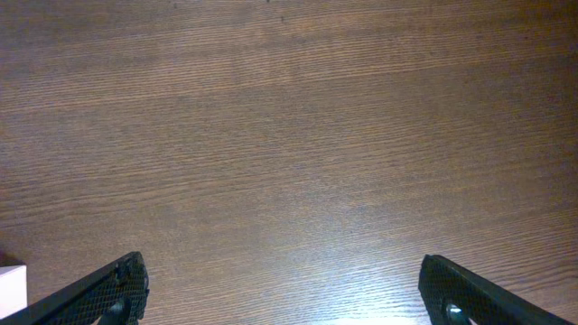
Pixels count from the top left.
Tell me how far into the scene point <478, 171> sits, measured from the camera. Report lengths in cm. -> Around 33.6 cm
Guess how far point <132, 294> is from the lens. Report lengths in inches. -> Around 3.4 in
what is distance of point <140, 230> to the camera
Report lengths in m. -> Around 0.282 m
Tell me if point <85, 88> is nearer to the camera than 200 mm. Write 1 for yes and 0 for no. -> 0
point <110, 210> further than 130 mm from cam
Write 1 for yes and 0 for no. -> 1
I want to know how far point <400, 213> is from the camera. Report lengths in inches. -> Around 12.6 in
